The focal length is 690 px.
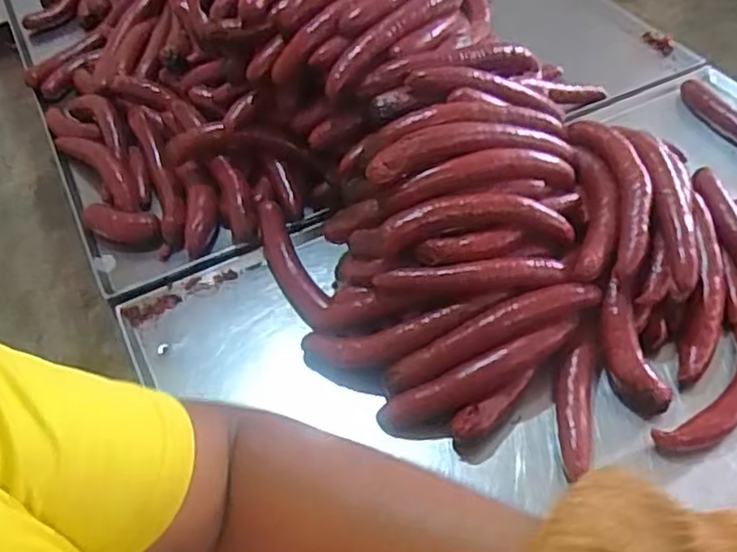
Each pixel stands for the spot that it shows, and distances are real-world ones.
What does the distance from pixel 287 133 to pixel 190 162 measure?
0.155 m

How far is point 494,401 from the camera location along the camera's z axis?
79.3 cm

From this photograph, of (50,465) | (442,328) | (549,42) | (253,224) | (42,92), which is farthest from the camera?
(549,42)

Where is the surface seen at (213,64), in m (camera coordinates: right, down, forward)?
(-0.232, -0.316, 1.026)

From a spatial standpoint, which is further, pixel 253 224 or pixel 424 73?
pixel 253 224

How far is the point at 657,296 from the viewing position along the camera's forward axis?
831 mm

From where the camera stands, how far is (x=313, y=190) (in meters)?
1.009

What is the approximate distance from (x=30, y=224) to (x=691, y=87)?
1885 millimetres

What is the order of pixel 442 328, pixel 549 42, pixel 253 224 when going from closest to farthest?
pixel 442 328 < pixel 253 224 < pixel 549 42

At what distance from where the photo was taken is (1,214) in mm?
2162

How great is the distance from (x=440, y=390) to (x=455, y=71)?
0.405m

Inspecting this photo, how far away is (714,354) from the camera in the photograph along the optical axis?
0.860 metres

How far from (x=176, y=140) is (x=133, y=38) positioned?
1.095 feet

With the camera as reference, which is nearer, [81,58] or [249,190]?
[249,190]

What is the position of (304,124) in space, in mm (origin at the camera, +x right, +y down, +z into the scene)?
(-91, -217, 984)

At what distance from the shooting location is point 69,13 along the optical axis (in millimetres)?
1342

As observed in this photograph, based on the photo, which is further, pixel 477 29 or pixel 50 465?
pixel 477 29

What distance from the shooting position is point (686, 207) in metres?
0.850

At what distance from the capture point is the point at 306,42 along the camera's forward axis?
3.021 ft

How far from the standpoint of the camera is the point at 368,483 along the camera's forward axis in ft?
1.271

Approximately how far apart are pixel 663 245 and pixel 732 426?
21.8 cm

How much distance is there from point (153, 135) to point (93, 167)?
104 millimetres

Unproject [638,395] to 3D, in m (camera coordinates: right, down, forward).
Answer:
(0.314, 0.140, 0.812)
